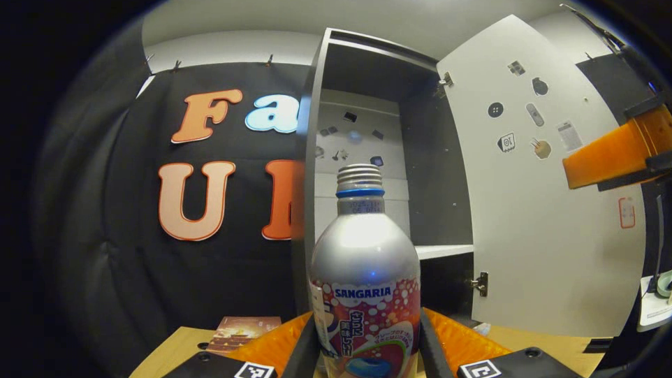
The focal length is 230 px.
Q: How much is the distance from the surface at (524, 228) to the silver bottle located at (364, 306), in millimetres? Use a full sentence.
A: From the surface at (524, 228) to the silver bottle located at (364, 306) it is 379 millimetres.
Q: For this image, determine the depth of the surface at (337, 137). I need it in millimetres. Answer in a sentence.
A: The distance from the camera to the surface at (337, 137) comes out to 736 millimetres.
Q: How long would a straight line from the surface at (410, 58) to the brown booklet located at (242, 330) be, in millimetres? Use a full sentence.
A: The vector from the surface at (410, 58) to the brown booklet located at (242, 330) has a length of 969 millimetres.
Q: Give the depth of the brown booklet located at (242, 330) relative to the camera. I need it in millimetres. Use a full sentence.
A: The brown booklet located at (242, 330) sits 412 millimetres from the camera.
Q: Which of the silver bottle located at (364, 306) or the surface at (524, 228) is the shorter distance from the camera? Use a full sentence.
A: In this photo, of the silver bottle located at (364, 306) and the surface at (524, 228), the one closer to the camera is the silver bottle located at (364, 306).
